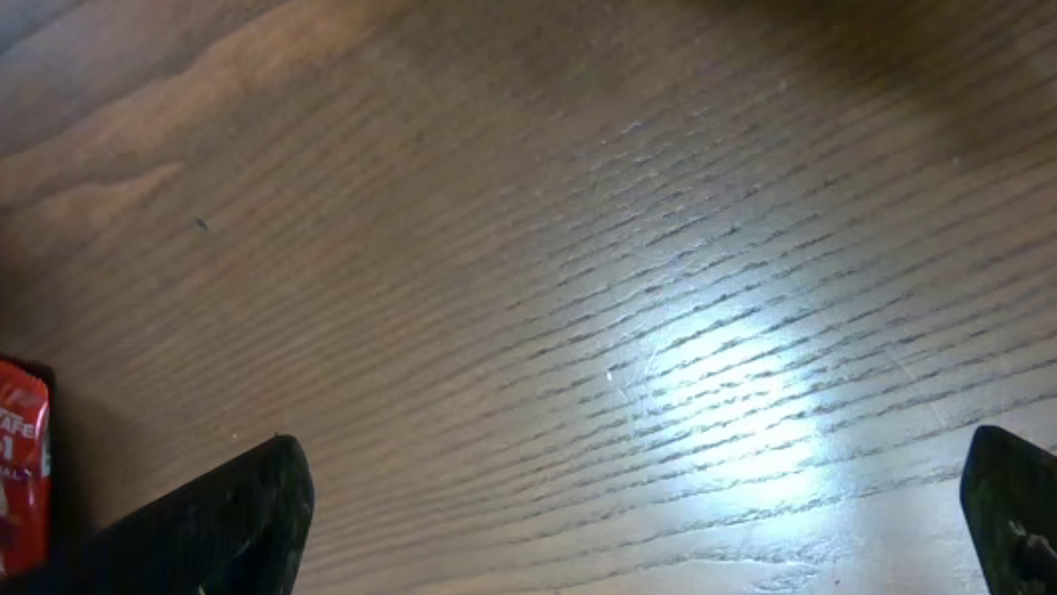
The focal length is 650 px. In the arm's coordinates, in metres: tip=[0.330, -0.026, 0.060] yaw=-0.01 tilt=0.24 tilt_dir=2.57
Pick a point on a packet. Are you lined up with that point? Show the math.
Packet: at (30, 492)
Going straight down, the gripper lands at: (685, 308)
Error right in the picture ≈ -0.234 m
Error up in the picture ≈ -0.092 m
Picture right, in the arm's axes = (cos(yaw), sin(yaw)) = (cos(-0.01), sin(-0.01)) = (1.000, -0.010)
Picture up, in the arm's axes = (-sin(yaw), cos(yaw)) = (0.010, 1.000)
Move = error right · picture right + error up · picture up = -0.234 · (1.000, -0.010) + (-0.092) · (0.010, 1.000) = (-0.235, -0.090) m
Target = tip + move = (0.330, -0.026) + (-0.235, -0.090) = (0.095, -0.116) m
Distance to move = √((-0.235)² + (-0.090)²) = 0.252 m
Lined up (within 0.02 m)? 0.252 ≥ 0.02, so no
